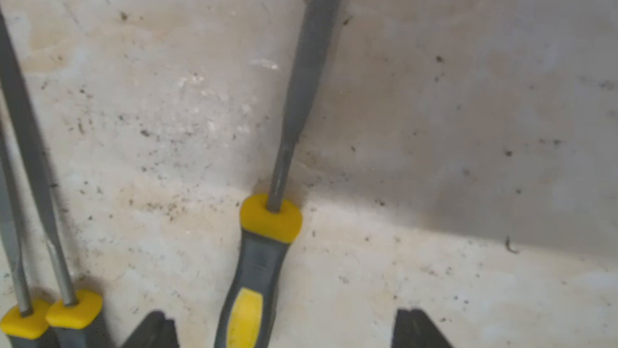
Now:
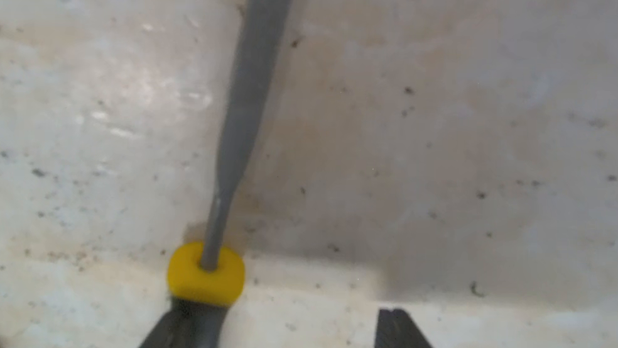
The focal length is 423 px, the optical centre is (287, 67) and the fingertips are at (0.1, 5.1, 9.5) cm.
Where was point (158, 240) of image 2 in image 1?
[234, 193]
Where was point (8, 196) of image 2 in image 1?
[121, 153]
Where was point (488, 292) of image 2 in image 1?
[521, 250]
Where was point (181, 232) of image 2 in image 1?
[252, 186]
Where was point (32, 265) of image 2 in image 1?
[134, 214]
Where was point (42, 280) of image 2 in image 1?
[140, 229]
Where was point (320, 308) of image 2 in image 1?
[369, 261]
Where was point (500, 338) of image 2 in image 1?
[537, 297]
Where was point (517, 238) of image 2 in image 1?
[545, 195]
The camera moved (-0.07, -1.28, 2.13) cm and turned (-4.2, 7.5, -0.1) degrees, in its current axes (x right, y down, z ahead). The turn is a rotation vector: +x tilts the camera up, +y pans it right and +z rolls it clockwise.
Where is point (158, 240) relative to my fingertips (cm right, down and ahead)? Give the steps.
Same point in image 1: (234, 193)
Lens distortion: small
Corrected for the turn = (234, 193) rotated by (4.2, -7.5, 0.1) degrees = (178, 162)
Parallax in y = 162 - 240 = -78 px
Pixels from centre = 162 - 67 = 95 px
Depth = (focal length * move down - pixels from centre * move ahead) / parallax = (423 * (-1.28) - 95 * 2.13) / (-78) = (-541.44 - 202.35) / (-78) = -743.79 / (-78) = 9.5 cm
Right of the camera ≈ -2.9 cm
Down from the camera ≈ 3.6 cm
Offset = (right, down, depth) - fingertips = (-2.9, 3.6, 9.5) - (0.1, 5.1, 9.5) = (-3.0, -1.5, 0.0) cm
Would closing now pinch that exact spot? maybe
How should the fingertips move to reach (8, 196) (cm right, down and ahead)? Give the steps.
Same point in image 1: (121, 153)
Lens distortion: small
Corrected for the turn = (121, 153) rotated by (4.2, -7.5, 0.1) degrees = (56, 125)
Parallax in y = 125 - 196 = -71 px
Pixels from centre = 125 - 67 = 58 px
Depth = (focal length * move down - pixels from centre * move ahead) / parallax = (423 * (-1.28) - 58 * 2.13) / (-71) = (-541.44 - 123.54) / (-71) = -664.98 / (-71) = 9.4 cm
Right of the camera ≈ -6.2 cm
Down from the camera ≈ 2.7 cm
Offset = (right, down, depth) - fingertips = (-6.2, 2.7, 9.4) - (0.1, 5.1, 9.5) = (-6.3, -2.4, -0.1) cm
Would closing now pinch that exact spot? no
